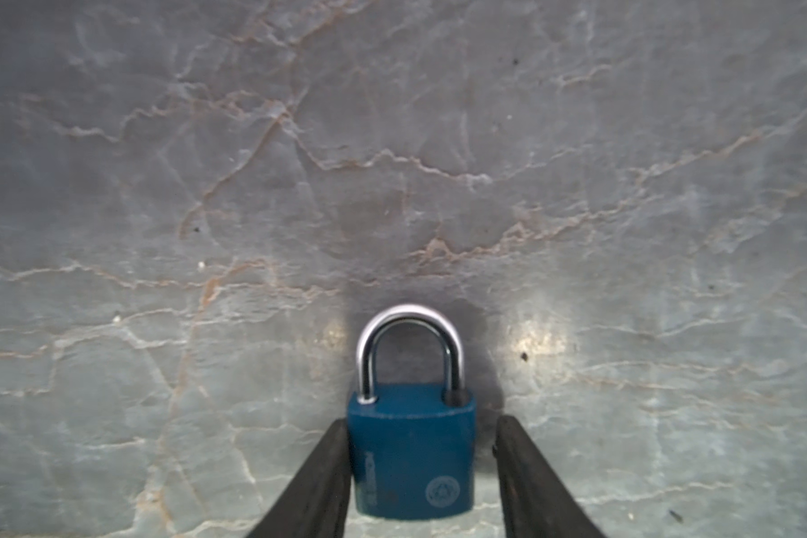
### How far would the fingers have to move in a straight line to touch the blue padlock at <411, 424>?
0.6 inches.

